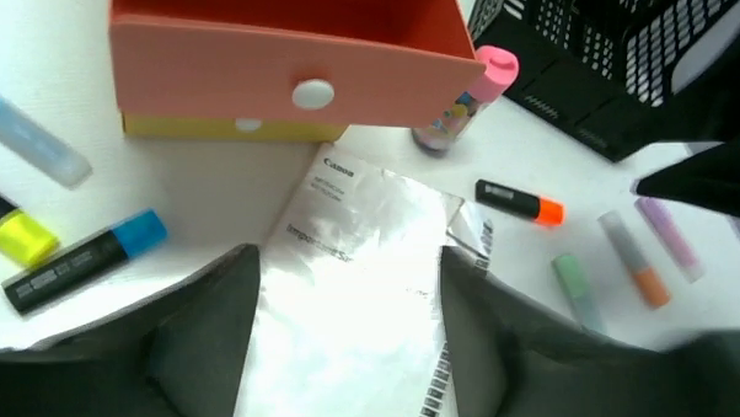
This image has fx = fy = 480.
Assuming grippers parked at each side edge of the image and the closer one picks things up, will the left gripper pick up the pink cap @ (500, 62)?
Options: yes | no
no
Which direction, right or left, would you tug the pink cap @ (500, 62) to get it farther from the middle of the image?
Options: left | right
right
